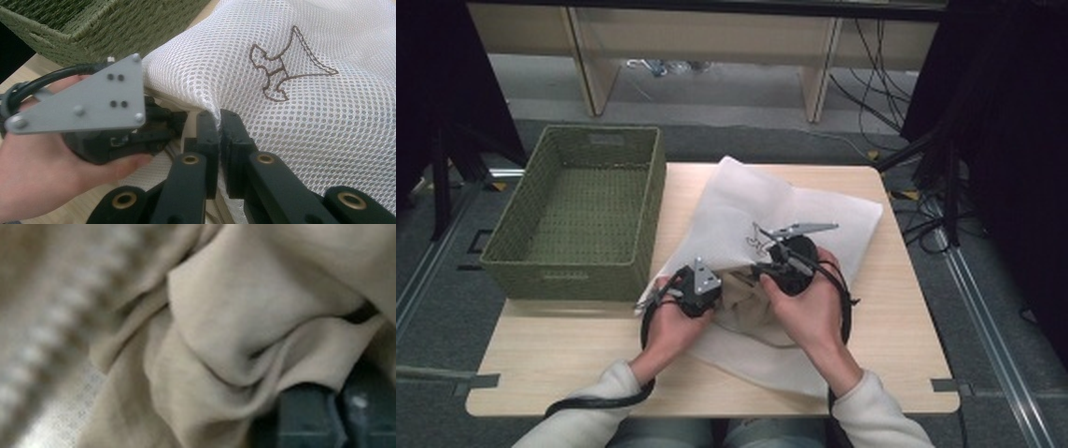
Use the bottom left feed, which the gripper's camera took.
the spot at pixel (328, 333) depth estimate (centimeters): 8
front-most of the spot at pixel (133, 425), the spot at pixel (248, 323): spot at pixel (248, 323)
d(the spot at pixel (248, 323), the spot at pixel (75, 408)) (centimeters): 7
